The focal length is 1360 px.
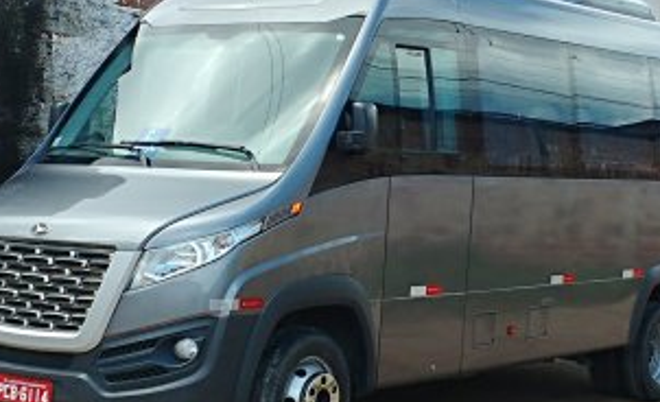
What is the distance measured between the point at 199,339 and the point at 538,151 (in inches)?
126

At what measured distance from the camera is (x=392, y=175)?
26.5 feet

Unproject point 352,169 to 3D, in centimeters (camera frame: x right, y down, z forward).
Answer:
(13, -18, 779)

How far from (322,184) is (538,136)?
2.27 metres

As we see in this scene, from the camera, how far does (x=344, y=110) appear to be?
772 cm

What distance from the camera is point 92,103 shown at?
8.57 m

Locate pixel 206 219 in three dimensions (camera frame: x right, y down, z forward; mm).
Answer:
(-648, 97, 7174)

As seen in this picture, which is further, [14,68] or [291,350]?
[14,68]

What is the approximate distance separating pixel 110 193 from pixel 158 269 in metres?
0.69

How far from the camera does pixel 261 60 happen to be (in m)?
8.05

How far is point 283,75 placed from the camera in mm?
7936

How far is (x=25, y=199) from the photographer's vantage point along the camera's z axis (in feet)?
26.0

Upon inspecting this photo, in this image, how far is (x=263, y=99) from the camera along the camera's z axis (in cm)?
788

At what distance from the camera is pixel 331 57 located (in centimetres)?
789

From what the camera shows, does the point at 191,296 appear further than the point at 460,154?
No

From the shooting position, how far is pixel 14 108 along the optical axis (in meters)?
9.49

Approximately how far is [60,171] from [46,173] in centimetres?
10

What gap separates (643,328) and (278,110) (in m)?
4.26

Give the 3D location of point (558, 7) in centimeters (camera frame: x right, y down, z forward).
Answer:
(164, -139, 973)

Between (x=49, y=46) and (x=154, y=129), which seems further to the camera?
(x=49, y=46)

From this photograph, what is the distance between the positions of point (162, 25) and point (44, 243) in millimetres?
1824
